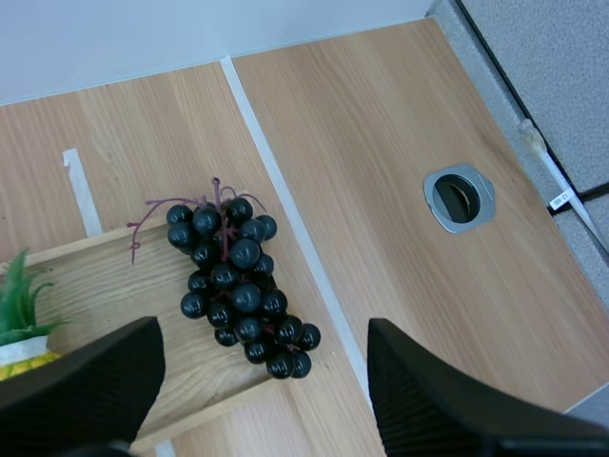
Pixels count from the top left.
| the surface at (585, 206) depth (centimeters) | 37 |
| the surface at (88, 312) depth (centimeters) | 28 |
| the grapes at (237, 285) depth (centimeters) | 26 |
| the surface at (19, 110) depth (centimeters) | 33 |
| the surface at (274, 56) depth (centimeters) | 39 |
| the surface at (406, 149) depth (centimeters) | 39 |
